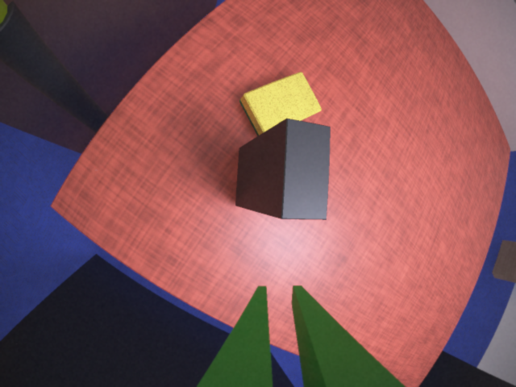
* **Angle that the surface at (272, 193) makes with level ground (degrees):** 90 degrees
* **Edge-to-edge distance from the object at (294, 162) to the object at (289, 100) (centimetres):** 1.4 cm
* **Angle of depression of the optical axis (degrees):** 72 degrees
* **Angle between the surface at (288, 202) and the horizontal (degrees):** 0 degrees
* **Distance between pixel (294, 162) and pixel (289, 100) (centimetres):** 17.2 cm
